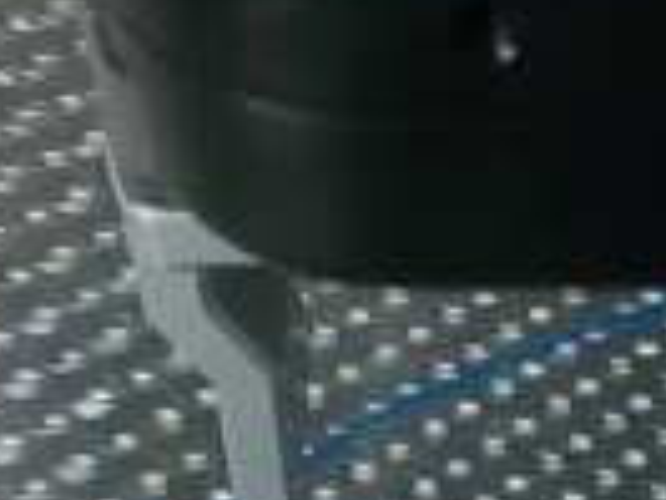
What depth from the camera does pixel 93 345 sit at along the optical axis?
443 mm

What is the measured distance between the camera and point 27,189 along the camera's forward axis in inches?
17.98

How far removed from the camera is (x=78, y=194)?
461mm

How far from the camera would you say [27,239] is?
1.477 ft

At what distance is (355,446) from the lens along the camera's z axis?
454 mm

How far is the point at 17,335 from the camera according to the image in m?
0.437

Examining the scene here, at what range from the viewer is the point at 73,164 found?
465 millimetres

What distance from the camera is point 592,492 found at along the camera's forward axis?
47.3cm

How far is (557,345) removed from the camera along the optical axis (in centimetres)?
48.3

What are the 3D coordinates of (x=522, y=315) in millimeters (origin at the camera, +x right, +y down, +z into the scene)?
(61, 21, 491)

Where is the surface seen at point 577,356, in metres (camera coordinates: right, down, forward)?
(0.079, 0.034, 0.492)

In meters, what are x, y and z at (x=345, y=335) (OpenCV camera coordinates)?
(0.004, 0.026, 0.469)
